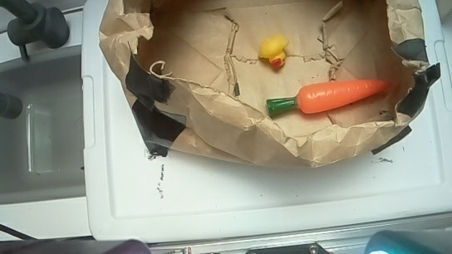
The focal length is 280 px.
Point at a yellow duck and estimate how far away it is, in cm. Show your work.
Position in the image: (272, 47)
Endpoints: (270, 63), (276, 35)
Size in pixels = √((276 − 270)² + (63 − 35)²) = 29 px
True size ≈ 3.2 cm
Distance = focal length × true size ÷ size in pixels = 280 × 3.2 ÷ 29 = 30.9 cm
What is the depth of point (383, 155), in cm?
29.5
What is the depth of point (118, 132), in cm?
30.9
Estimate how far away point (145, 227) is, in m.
0.297
